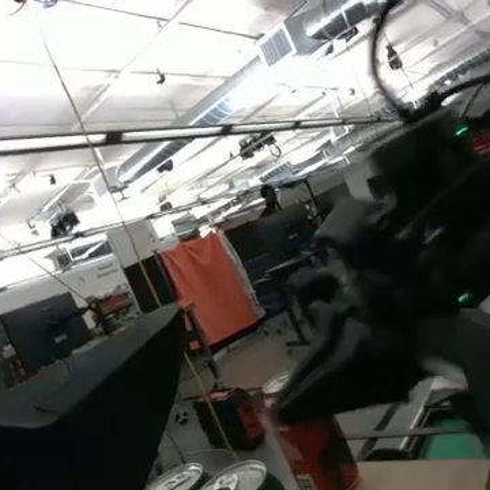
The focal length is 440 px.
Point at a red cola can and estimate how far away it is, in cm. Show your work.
Location: (315, 448)
Opposite edges: (280, 447), (337, 421)
Apparent size = √((337 − 280)² + (447 − 421)²) = 63 px
Real size ≈ 6.2 cm
Distance = focal length × real size / apparent size = 440 × 6.2 / 63 = 43.3 cm
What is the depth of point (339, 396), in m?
0.26
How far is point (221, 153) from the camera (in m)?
5.08
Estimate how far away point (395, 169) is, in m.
0.29
